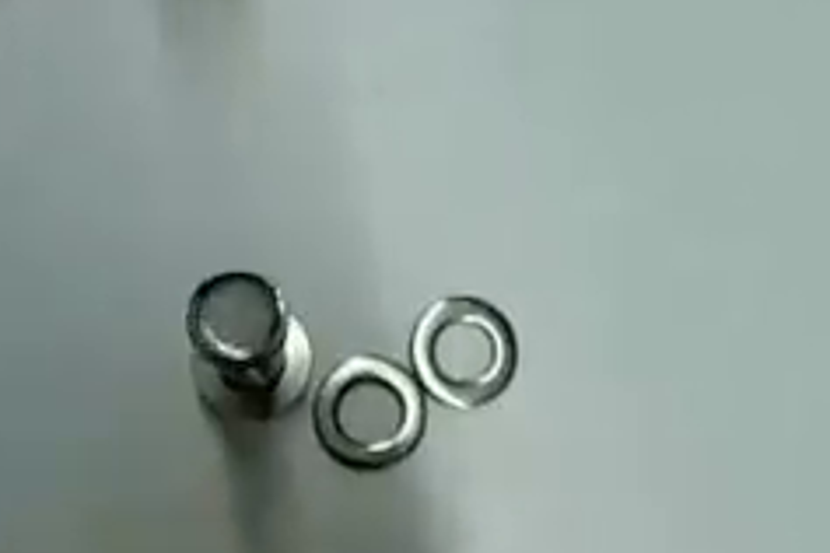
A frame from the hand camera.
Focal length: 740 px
How wide is the smaller silver washer located at (362, 449), for grasping purposes?

about 1.9 cm

